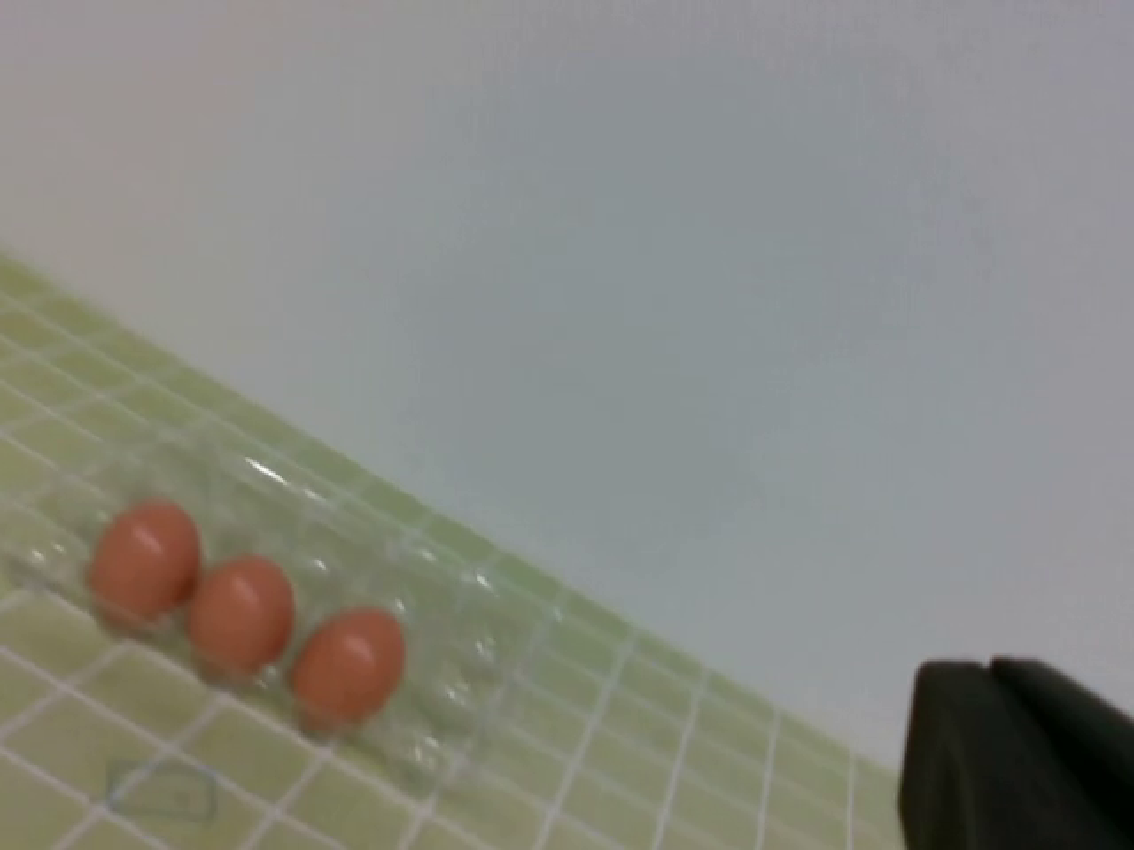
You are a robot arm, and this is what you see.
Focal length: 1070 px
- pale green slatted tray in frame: False.
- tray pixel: x=445, y=587
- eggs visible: True.
